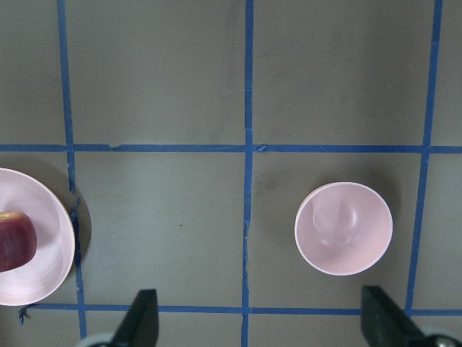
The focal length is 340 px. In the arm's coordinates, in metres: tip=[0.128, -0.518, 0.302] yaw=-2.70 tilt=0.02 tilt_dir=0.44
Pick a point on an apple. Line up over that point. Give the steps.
Apple: pixel (18, 238)
Going straight down, the gripper lands at: (246, 193)
Error right in the image ≈ -0.292 m
Error up in the image ≈ -0.042 m
Image right, in the arm's axes = (cos(yaw), sin(yaw)) = (cos(-2.70), sin(-2.70)) = (-0.904, -0.427)
Image up, in the arm's axes = (-sin(yaw), cos(yaw)) = (0.427, -0.904)
Move = error right × image right + error up × image up = -0.292 × (-0.904, -0.427) + (-0.042) × (0.427, -0.904) = (0.246, 0.163) m
New position = tip + move = (0.128, -0.518) + (0.246, 0.163) = (0.374, -0.355) m
Length of the move = √(0.246² + 0.163²) = 0.295 m
Already lined up (within 0.02 m)? 0.295 ≥ 0.02, so no
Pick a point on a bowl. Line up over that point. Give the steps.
Bowl: pixel (343, 222)
Going straight down, the gripper lands at: (246, 193)
Error right in the image ≈ 0.133 m
Error up in the image ≈ -0.044 m
Image right, in the arm's axes = (cos(yaw), sin(yaw)) = (cos(-2.70), sin(-2.70)) = (-0.904, -0.427)
Image up, in the arm's axes = (-sin(yaw), cos(yaw)) = (0.427, -0.904)
Move = error right × image right + error up × image up = 0.133 × (-0.904, -0.427) + (-0.044) × (0.427, -0.904) = (-0.139, -0.017) m
New position = tip + move = (0.128, -0.518) + (-0.139, -0.017) = (-0.011, -0.535) m
Length of the move = √((-0.139)² + (-0.017)²) = 0.140 m
Already lined up (within 0.02 m)? 0.140 ≥ 0.02, so no
